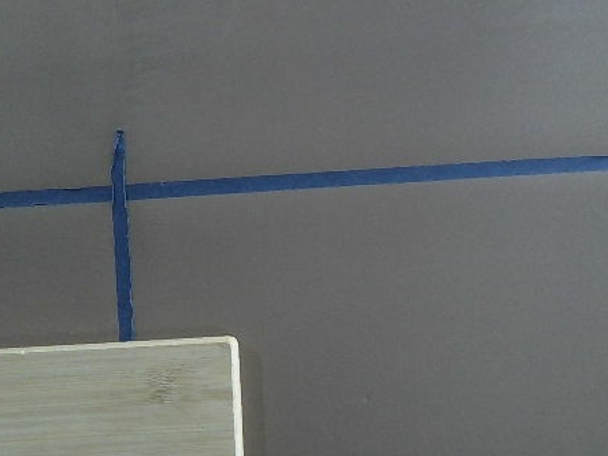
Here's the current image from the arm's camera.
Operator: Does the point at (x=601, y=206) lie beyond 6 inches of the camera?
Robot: yes
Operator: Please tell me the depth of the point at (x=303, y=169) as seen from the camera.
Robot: 15.7 inches
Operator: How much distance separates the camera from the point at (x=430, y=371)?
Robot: 15.2 inches
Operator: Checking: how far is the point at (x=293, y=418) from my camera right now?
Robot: 15.1 inches
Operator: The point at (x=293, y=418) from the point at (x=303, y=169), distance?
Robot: 6.0 inches
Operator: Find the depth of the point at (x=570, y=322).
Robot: 15.4 inches
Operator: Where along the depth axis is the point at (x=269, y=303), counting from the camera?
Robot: 15.4 inches
